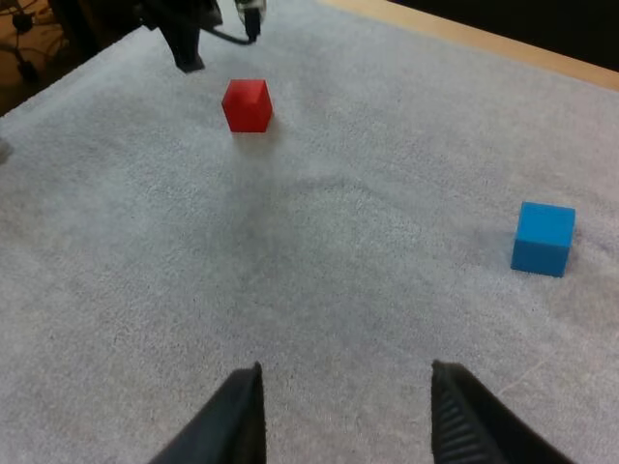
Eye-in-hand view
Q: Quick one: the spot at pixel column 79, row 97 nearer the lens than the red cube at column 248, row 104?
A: No
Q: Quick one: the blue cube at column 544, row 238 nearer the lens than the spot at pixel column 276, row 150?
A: Yes
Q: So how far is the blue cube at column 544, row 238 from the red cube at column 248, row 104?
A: 31.7 centimetres
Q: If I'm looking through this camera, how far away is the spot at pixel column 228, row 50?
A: 74.0 centimetres
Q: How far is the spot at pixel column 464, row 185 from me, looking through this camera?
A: 54.1 centimetres
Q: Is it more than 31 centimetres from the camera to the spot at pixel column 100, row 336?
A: Yes
